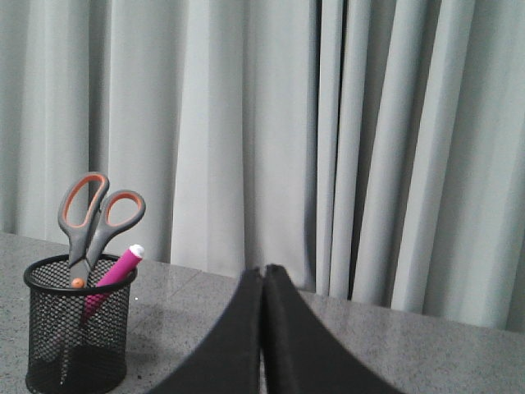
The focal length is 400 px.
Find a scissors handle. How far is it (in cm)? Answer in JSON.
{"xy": [77, 233], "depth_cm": 38.5}
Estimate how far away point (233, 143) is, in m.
0.626
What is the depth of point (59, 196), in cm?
69.1
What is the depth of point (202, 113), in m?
0.617
